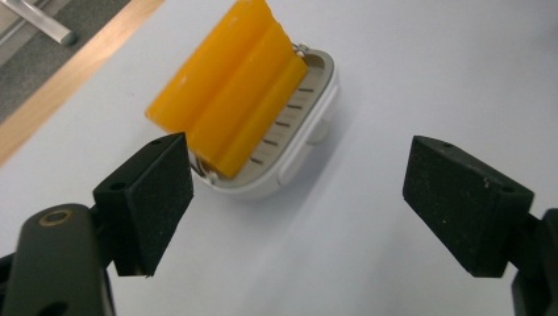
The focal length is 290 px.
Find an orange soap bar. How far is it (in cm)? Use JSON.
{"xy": [221, 100], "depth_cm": 19.7}
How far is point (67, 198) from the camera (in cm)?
24.9
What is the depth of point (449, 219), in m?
0.087
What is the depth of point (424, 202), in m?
0.097
